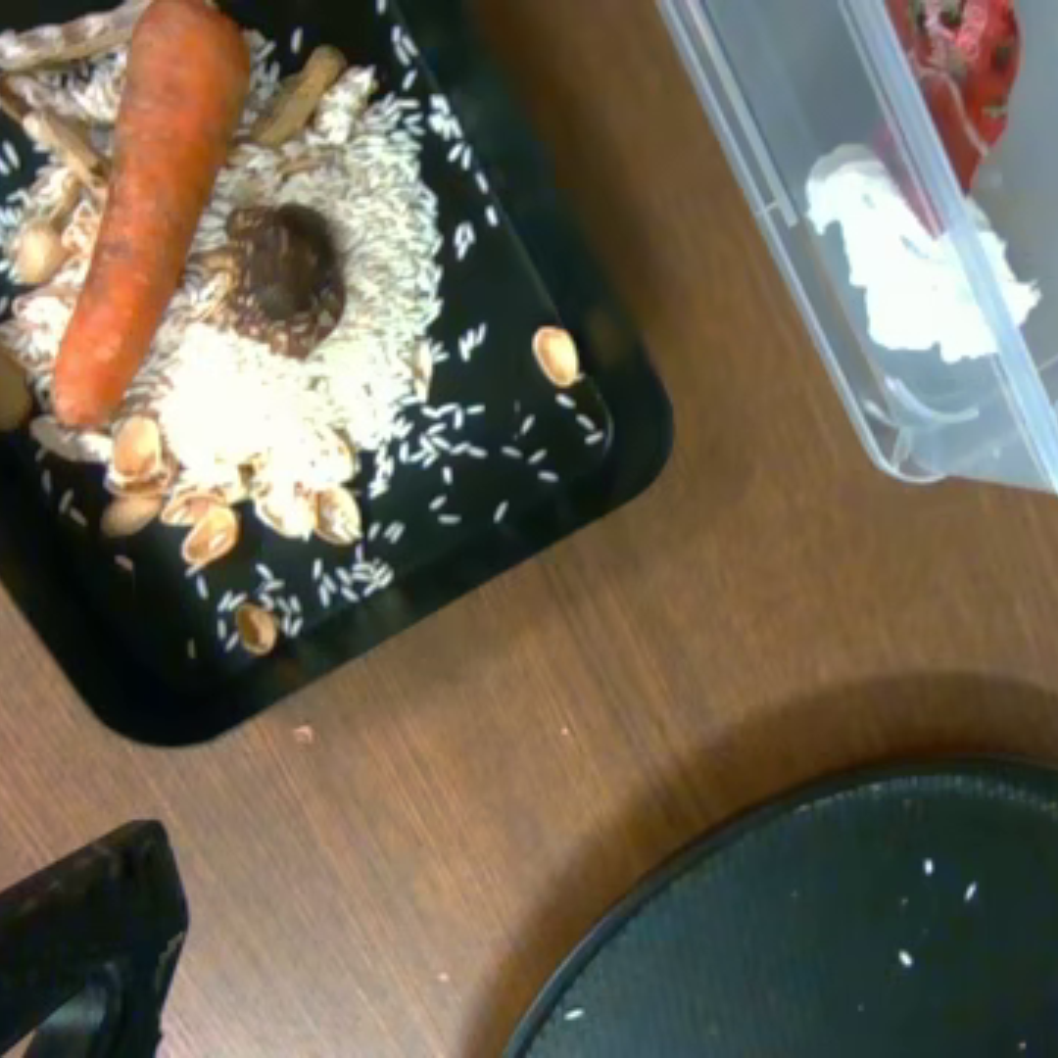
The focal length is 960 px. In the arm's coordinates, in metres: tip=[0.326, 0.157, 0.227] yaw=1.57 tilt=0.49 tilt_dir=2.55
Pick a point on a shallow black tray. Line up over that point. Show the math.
Shallow black tray: pixel (124, 618)
Spot straight below the gripper: (455, 598)
Gap right in the image ≈ -0.099 m
Gap up in the image ≈ -0.006 m
Image right, in the arm's axes = (cos(yaw), sin(yaw)) = (cos(1.57), sin(1.57)) = (0.001, 1.000)
Image up, in the arm's axes = (-sin(yaw), cos(yaw)) = (-1.000, 0.001)
Move = gap right × image right + gap up × image up = -0.099 × (0.001, 1.000) + (-0.006) × (-1.000, 0.001) = (0.006, -0.099) m
Goal = tip + move = (0.326, 0.157) + (0.006, -0.099) = (0.332, 0.058) m
Length of the move = √(0.006² + (-0.099)²) = 0.099 m
Lined up already (within 0.02 m)? 0.099 ≥ 0.02, so no
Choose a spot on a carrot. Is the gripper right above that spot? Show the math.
Carrot: pixel (189, 60)
Spot straight below the gripper: (455, 598)
Gap right in the image ≈ -0.073 m
Gap up in the image ≈ 0.151 m
Image right, in the arm's axes = (cos(yaw), sin(yaw)) = (cos(1.57), sin(1.57)) = (0.001, 1.000)
Image up, in the arm's axes = (-sin(yaw), cos(yaw)) = (-1.000, 0.001)
Move = gap right × image right + gap up × image up = -0.073 × (0.001, 1.000) + 0.151 × (-1.000, 0.001) = (-0.151, -0.073) m
Goal = tip + move = (0.326, 0.157) + (-0.151, -0.073) = (0.175, 0.084) m
Length of the move = √((-0.151)² + (-0.073)²) = 0.168 m
Lined up (within 0.02 m)? 0.168 ≥ 0.02, so no
